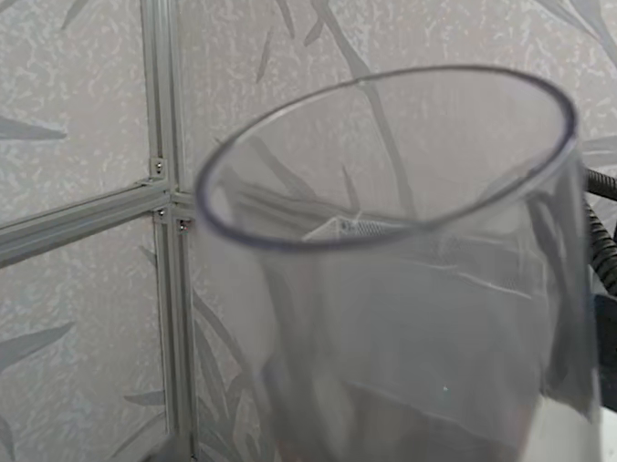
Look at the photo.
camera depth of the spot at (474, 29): 675 mm.
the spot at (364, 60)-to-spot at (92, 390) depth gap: 164 mm.
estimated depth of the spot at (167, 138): 925 mm.
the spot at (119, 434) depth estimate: 974 mm.
